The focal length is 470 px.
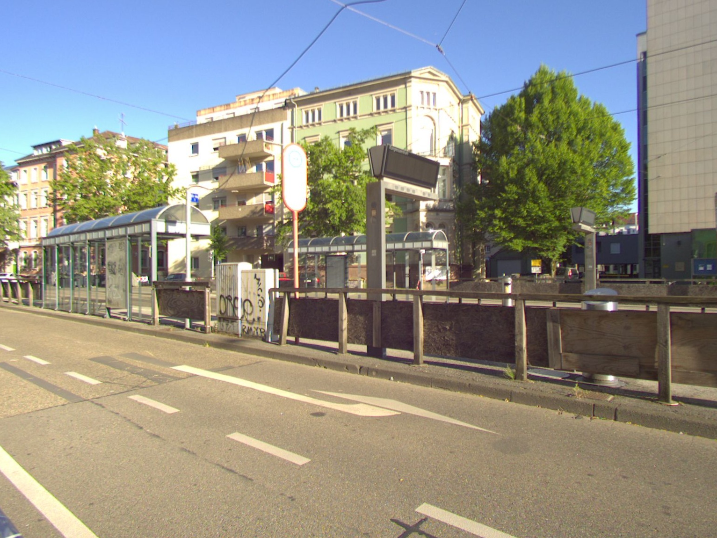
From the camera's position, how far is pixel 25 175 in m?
59.3

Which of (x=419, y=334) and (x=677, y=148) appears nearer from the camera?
(x=419, y=334)

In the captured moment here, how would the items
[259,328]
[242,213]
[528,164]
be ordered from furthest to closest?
[242,213], [528,164], [259,328]

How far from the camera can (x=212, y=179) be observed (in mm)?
44650

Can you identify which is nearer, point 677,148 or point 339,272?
point 339,272

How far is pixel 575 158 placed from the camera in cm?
2807

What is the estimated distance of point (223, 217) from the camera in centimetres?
4187

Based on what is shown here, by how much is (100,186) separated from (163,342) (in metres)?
35.5

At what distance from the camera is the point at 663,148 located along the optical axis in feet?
111

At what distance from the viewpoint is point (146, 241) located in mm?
14047

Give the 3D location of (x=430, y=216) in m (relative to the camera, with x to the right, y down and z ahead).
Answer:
(5.27, -3.77, 34.59)

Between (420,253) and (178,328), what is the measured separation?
12.1 m

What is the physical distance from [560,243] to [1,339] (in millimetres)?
31803

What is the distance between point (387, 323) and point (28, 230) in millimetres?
67274

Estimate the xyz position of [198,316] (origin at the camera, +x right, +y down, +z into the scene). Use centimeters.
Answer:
(-346, 100, 999)

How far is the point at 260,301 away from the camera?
29.2ft

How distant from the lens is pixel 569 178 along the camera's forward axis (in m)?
29.2

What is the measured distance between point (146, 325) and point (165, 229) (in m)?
2.39

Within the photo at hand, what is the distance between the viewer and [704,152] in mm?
32416

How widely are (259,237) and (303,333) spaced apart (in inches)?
1401

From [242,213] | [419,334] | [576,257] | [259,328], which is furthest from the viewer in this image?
[576,257]

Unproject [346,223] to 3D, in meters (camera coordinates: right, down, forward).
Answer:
(-0.89, -3.29, 34.63)

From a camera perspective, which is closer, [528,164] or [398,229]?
[528,164]
